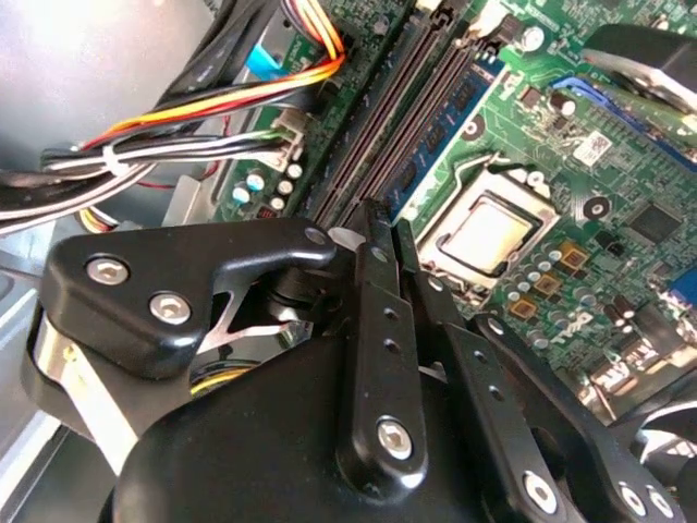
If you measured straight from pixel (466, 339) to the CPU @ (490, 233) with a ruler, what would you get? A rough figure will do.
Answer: About 115 mm.
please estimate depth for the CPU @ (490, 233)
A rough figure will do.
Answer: 205 mm or so.
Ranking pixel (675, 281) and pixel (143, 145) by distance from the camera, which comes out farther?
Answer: Pixel (675, 281), I'd say.
